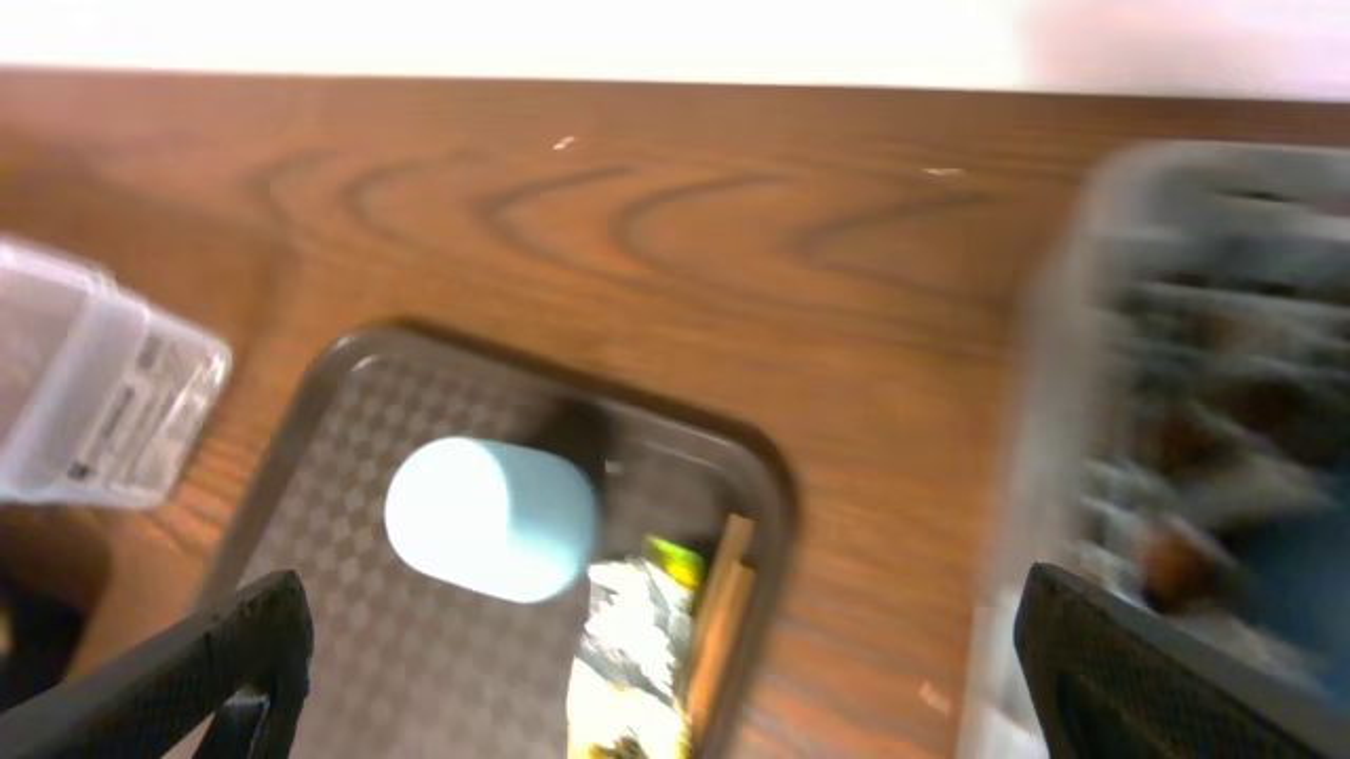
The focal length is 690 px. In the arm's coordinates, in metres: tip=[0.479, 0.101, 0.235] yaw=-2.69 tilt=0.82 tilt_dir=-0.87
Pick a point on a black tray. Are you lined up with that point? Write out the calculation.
Black tray: at (444, 663)
Spot straight below the gripper: (805, 633)
Gap right in the picture: about -0.181 m
Gap up in the picture: about -0.016 m
Picture right, in the arm's axes = (cos(yaw), sin(yaw)) = (cos(-2.69), sin(-2.69)) = (-0.900, -0.436)
Picture up, in the arm's axes = (-sin(yaw), cos(yaw)) = (0.436, -0.900)
Move = gap right * picture right + gap up * picture up = -0.181 * (-0.900, -0.436) + (-0.016) * (0.436, -0.900) = (0.156, 0.093) m
New position = tip + move = (0.479, 0.101) + (0.156, 0.093) = (0.635, 0.194) m
Length of the move = sqrt(0.156^2 + 0.093^2) = 0.182 m
Lined up (within 0.02 m)? 0.182 >= 0.02, so no
